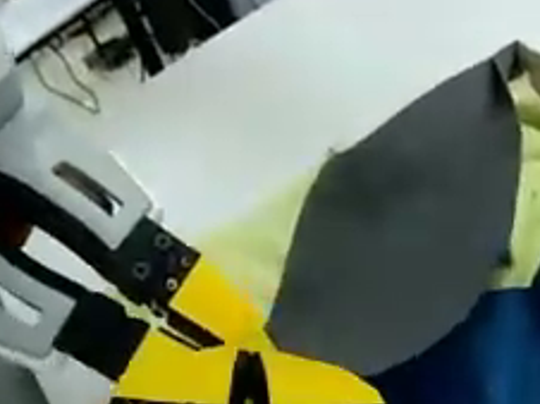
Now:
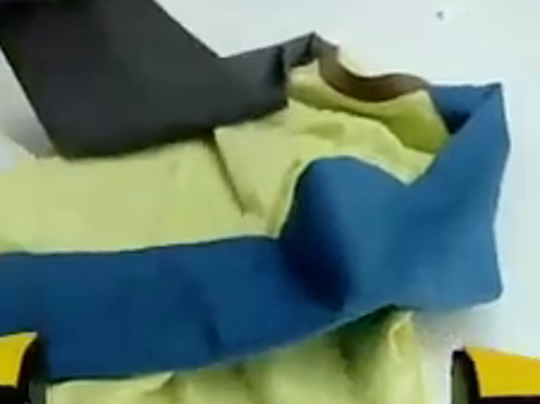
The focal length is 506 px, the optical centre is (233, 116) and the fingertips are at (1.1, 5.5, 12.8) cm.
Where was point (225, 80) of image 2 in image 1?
[445, 111]
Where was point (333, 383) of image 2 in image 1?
out of view
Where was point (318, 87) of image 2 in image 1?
[534, 103]
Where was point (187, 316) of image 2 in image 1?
[455, 391]
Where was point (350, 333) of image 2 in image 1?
out of view
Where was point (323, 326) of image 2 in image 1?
out of view
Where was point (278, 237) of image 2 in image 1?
[531, 287]
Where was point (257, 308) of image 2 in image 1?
[526, 377]
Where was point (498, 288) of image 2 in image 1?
out of view
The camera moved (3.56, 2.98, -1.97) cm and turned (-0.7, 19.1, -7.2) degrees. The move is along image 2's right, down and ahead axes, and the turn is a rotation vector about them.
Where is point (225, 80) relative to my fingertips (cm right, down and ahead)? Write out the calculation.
In image 1: (445, 111)
Lens distortion: too large to triangulate
Depth by eye ~ 36.3 cm
Right of the camera = (x - centre x) * depth / focal length = (225 - 233) * 36.3 / 506 = -0.6 cm
Down from the camera = (y - centre y) * depth / focal length = (80 - 116) * 36.3 / 506 = -2.6 cm
From the fingertips = (right, down, depth) - fingertips = (-0.6, -2.6, 36.3) - (1.1, 5.5, 12.8) = (-1.7, -8.1, 23.5) cm
Is that point where the fingertips would close? no
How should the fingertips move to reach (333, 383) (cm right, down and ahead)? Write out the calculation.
In image 1: out of view, so can't triangulate
Depth by eye ~ 19.3 cm
Right of the camera ~ 4.3 cm
Down from the camera ~ 11.5 cm
From the fingertips = (right, down, depth) - fingertips = (4.3, 11.5, 19.3) - (1.1, 5.5, 12.8) = (3.2, 6.0, 6.5) cm
Is that point where the fingertips would close? no
